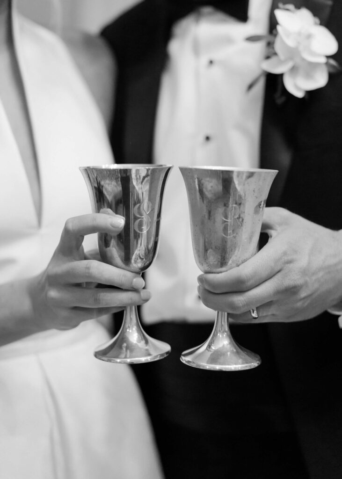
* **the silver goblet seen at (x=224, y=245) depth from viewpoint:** 673 mm
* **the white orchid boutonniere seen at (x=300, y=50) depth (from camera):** 829 mm
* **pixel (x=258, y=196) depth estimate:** 669 mm
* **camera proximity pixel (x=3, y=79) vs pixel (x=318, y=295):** pixel (x=318, y=295)
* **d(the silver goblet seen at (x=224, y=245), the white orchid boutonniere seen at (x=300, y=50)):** 256 mm
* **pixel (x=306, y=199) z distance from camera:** 846 mm
